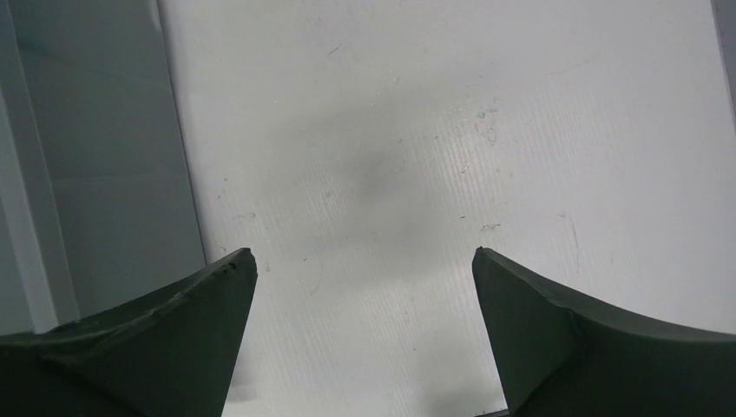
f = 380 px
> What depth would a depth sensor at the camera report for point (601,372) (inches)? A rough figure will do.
3 in
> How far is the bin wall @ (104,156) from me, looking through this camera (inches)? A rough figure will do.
9 in
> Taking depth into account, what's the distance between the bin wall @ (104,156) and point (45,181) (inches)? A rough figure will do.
2 in
